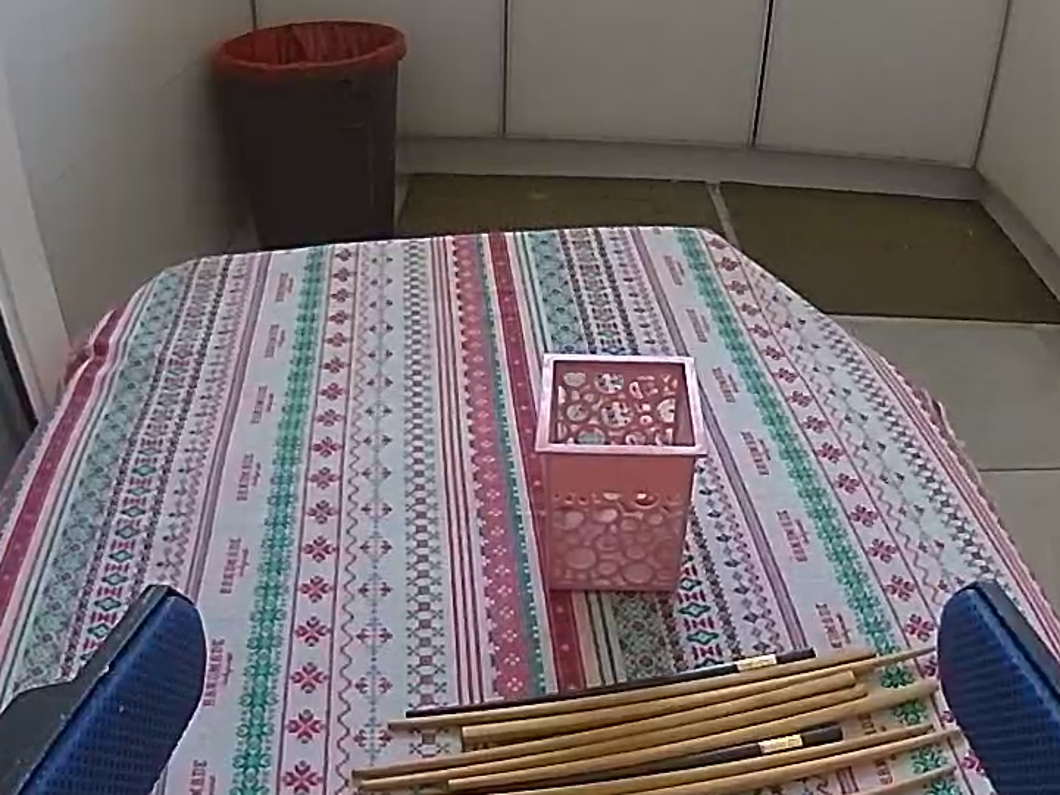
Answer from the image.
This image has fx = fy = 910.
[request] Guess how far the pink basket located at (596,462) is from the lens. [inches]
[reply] 16.0 inches
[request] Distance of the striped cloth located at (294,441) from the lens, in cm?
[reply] 54.0 centimeters
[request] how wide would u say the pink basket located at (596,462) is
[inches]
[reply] 2.7 inches
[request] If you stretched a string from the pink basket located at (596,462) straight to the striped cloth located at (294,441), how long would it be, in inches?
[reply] 8.9 inches
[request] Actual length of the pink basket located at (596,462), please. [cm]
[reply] 11.8 centimeters
